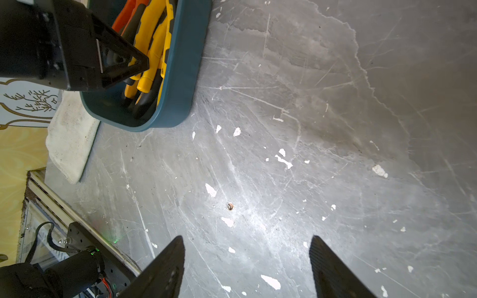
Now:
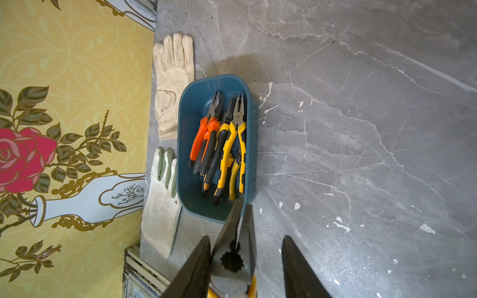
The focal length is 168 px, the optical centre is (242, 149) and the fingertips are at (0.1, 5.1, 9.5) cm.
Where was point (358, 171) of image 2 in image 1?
[318, 92]
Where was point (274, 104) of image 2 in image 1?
out of view
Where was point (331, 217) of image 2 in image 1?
[274, 149]
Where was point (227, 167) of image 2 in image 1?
[156, 69]
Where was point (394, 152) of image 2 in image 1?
[368, 70]
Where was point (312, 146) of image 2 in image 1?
[271, 53]
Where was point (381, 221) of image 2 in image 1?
[330, 158]
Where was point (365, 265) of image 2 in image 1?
[298, 209]
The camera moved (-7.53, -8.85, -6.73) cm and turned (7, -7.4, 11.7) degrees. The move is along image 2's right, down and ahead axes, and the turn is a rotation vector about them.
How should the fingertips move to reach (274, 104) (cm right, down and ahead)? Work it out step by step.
In image 1: out of view, so can't triangulate
Depth ≈ 31.4 cm
Right of the camera ≈ 5.9 cm
Down from the camera ≈ -7.8 cm
Offset = (right, down, depth) − fingertips = (5.9, -7.8, 31.4) − (0.1, 5.1, 9.5) = (5.8, -12.9, 21.9) cm
Between the fingers? no
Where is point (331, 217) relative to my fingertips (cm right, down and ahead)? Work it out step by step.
In image 1: (274, 149)
Lens distortion: small, but non-square pixels can throw off triangulation
Depth ≈ 27.1 cm
Right of the camera ≈ 14.3 cm
Down from the camera ≈ 10.2 cm
Offset = (right, down, depth) − fingertips = (14.3, 10.2, 27.1) − (0.1, 5.1, 9.5) = (14.2, 5.1, 17.6) cm
Between the fingers? no
